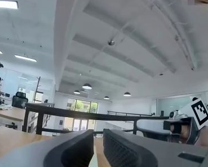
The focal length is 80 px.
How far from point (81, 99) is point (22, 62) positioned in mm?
5184

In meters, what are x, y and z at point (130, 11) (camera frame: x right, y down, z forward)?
(0.789, -2.099, 2.046)

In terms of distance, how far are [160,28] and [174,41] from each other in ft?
3.11

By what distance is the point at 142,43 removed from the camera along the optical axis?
304.9 cm

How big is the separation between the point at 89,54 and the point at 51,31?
2.16 meters

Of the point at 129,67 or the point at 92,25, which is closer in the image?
the point at 92,25

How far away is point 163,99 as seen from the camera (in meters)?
6.07

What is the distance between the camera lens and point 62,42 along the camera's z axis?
58.86 inches

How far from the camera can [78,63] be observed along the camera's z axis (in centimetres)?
501.3

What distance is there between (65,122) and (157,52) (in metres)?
8.83

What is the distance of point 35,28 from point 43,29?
1.250 ft

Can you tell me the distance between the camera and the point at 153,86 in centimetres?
580.2

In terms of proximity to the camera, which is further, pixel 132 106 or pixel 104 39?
pixel 132 106

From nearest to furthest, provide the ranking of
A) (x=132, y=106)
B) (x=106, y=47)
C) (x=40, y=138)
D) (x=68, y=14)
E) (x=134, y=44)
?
(x=40, y=138), (x=68, y=14), (x=134, y=44), (x=106, y=47), (x=132, y=106)

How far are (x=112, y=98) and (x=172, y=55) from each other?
5.87m

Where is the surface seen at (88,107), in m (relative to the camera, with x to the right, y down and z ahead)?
(-1.293, 2.025, 7.030)

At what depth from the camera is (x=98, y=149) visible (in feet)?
1.94

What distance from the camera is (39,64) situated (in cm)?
456.5

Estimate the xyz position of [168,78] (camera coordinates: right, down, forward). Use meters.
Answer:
(4.293, -0.330, 4.989)

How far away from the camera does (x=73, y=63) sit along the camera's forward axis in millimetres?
5093

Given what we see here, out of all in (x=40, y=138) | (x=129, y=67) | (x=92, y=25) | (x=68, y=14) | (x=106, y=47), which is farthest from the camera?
(x=129, y=67)

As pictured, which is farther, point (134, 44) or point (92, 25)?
point (134, 44)

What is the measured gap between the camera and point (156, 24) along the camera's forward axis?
221.6cm
